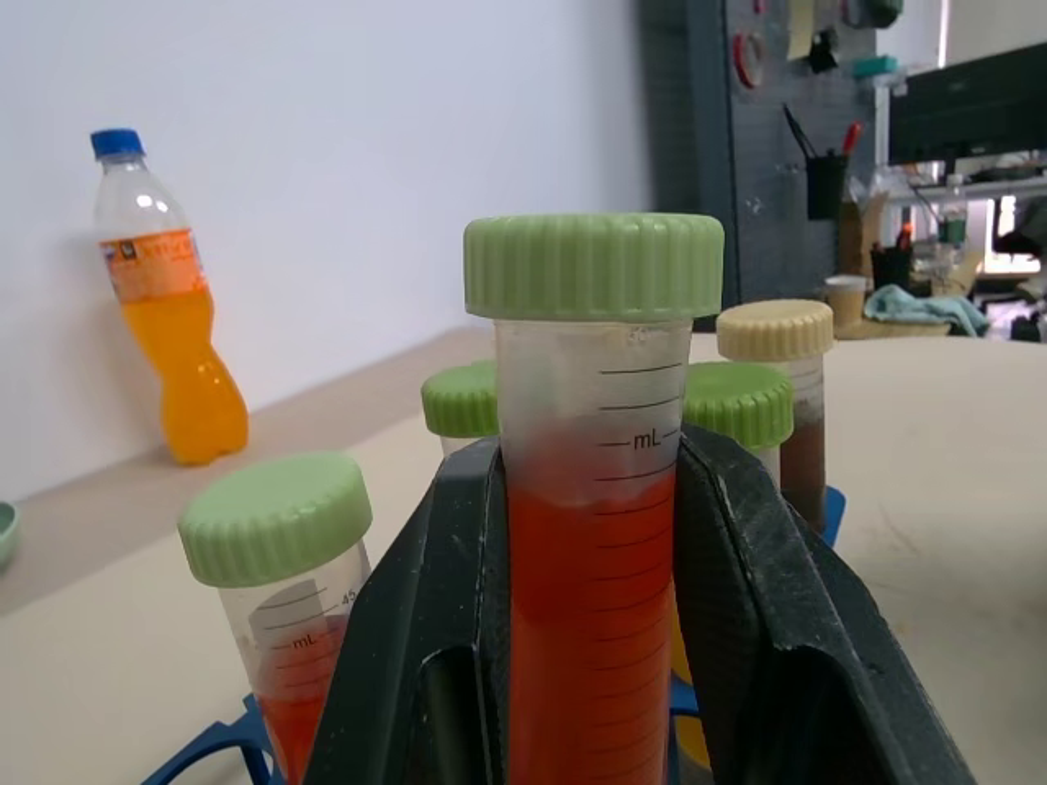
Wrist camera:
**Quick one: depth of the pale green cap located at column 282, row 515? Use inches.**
4.5 in.

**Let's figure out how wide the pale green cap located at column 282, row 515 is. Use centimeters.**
3.4 cm.

